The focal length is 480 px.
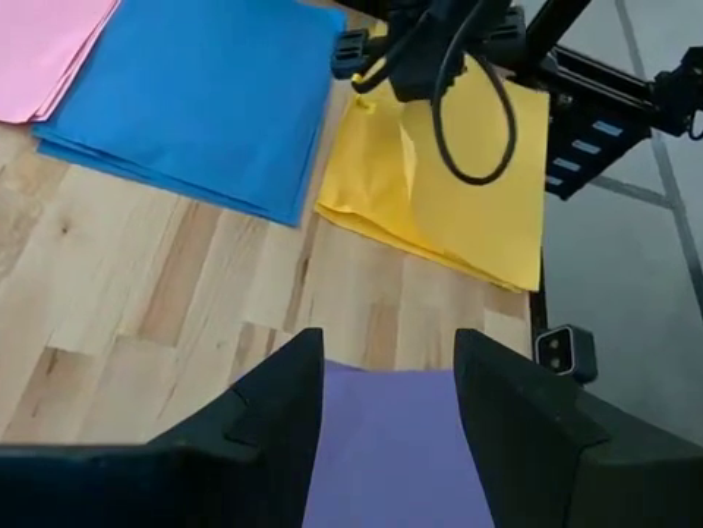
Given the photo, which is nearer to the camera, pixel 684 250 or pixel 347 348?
pixel 347 348

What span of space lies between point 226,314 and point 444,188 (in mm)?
275

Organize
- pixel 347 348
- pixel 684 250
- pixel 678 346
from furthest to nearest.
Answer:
pixel 684 250, pixel 678 346, pixel 347 348

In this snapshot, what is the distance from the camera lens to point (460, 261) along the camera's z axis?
1.578 ft

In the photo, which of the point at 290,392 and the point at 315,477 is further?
the point at 315,477

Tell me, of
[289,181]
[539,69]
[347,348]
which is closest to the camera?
[347,348]

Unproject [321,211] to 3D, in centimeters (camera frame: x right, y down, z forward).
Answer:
(-2.9, -5.0, 45.7)

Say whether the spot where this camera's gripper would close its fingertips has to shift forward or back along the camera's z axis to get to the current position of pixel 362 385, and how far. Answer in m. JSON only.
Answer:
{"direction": "forward", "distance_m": 0.282}

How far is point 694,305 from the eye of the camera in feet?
5.766

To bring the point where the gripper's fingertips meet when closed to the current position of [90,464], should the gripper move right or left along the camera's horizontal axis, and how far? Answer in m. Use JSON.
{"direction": "left", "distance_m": 0.027}

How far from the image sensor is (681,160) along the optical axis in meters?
2.171

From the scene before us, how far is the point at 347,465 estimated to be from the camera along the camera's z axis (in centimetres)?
35.9

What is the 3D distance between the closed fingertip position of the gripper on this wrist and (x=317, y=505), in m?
0.280

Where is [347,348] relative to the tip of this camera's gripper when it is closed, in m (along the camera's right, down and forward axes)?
(-0.011, 0.051, 0.293)

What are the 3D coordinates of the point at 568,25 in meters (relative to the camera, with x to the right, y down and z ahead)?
(0.271, -0.297, 0.594)

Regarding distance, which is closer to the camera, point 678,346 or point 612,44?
point 678,346

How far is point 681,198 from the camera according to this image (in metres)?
2.041

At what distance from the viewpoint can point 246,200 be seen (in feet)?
1.432

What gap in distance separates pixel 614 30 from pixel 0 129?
281.4 cm

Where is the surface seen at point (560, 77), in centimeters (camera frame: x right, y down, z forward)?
(29.2, -26.2, 66.8)

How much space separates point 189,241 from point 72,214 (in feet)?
0.309

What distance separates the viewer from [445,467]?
38.2 centimetres

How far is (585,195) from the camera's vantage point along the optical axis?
1854 millimetres

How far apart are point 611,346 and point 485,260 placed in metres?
1.298

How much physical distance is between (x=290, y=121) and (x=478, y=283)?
10.07 inches

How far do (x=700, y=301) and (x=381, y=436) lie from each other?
6.233 ft

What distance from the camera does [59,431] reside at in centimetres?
31.0
